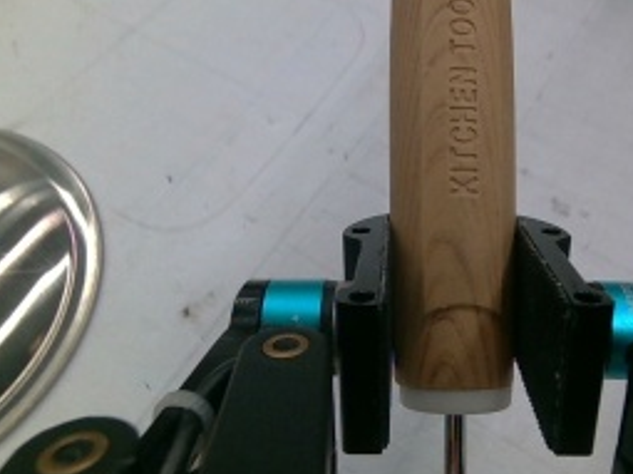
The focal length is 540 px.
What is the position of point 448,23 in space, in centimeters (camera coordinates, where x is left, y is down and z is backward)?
(-2.3, -3.8, -9.2)

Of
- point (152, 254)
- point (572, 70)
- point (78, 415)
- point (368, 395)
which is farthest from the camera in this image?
point (572, 70)

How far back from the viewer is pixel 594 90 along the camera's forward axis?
0.231 metres

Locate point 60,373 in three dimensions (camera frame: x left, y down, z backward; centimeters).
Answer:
(8.3, 4.5, -19.3)

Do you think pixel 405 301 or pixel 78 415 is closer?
pixel 405 301

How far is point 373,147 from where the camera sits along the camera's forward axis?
225mm

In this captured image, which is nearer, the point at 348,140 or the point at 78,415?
the point at 78,415

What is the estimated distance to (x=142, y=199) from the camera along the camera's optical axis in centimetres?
22.3

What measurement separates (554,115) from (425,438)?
14.9 centimetres

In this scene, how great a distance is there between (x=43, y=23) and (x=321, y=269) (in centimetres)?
18.6

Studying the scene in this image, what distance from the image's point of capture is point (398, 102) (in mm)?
95

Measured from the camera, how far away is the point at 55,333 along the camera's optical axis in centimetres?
19.7

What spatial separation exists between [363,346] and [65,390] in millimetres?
148

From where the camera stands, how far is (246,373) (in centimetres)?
6.6

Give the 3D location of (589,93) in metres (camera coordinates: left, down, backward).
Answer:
(-0.125, -0.066, -0.230)

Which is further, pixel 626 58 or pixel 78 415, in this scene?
pixel 626 58

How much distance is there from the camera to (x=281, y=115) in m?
0.237

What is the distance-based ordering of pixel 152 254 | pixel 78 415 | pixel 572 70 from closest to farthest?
pixel 78 415, pixel 152 254, pixel 572 70

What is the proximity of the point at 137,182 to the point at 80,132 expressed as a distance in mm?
38

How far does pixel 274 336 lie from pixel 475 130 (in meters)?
0.049

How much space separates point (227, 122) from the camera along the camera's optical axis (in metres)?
0.238

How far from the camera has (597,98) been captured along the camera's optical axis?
22.9cm
